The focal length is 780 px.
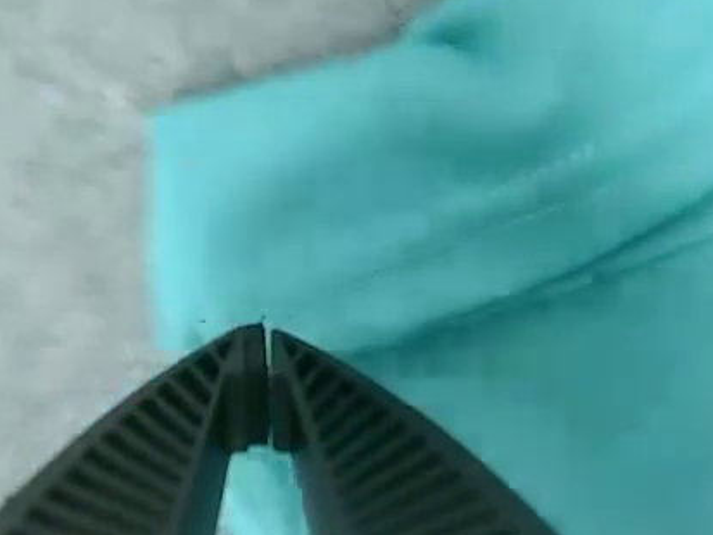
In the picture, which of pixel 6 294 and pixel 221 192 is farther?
pixel 6 294

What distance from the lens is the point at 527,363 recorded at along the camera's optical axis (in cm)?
13.8

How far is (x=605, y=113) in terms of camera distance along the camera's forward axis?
134mm

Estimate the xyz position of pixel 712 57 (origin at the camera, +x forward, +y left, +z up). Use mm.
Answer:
(133, -60, 35)

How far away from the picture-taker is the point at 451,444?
0.333 feet

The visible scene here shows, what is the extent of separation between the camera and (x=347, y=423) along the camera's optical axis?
4.28 inches

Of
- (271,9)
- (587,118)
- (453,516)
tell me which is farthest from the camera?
(271,9)

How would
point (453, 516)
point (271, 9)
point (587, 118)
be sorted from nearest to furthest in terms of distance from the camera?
point (453, 516)
point (587, 118)
point (271, 9)

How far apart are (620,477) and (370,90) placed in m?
0.08

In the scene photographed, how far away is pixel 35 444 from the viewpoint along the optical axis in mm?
176

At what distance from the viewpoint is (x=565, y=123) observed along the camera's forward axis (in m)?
0.14

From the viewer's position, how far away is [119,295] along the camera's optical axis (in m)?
0.17

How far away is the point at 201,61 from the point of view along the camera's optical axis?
0.546ft

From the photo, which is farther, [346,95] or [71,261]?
[71,261]

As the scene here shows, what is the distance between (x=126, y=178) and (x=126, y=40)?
32 mm

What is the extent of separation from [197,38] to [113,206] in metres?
0.04

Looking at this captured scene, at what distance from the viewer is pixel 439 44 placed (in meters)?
0.14

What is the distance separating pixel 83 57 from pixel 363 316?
9.2 cm

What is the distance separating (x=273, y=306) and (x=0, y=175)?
8.3 centimetres

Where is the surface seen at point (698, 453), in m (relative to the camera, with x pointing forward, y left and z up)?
(0.133, -0.055, -0.030)

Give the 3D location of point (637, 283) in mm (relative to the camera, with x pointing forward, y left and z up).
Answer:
(135, -47, -3)

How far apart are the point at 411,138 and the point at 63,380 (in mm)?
97

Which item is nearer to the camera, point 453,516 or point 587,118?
point 453,516
